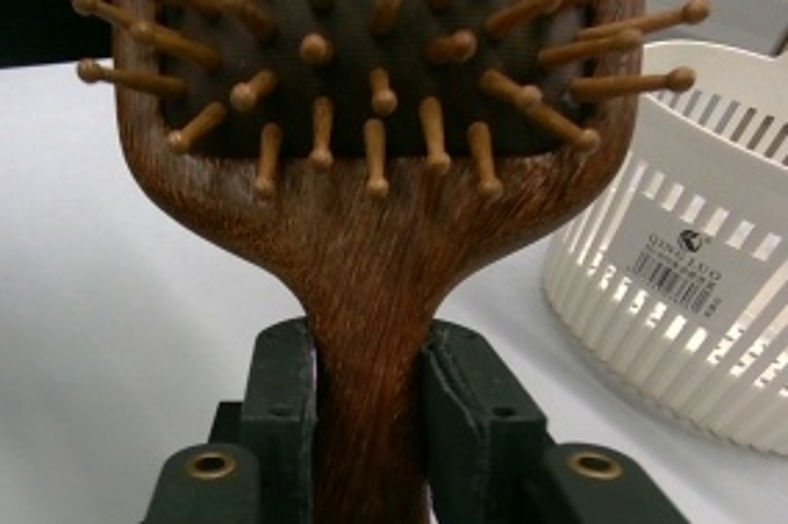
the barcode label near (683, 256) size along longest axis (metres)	0.048
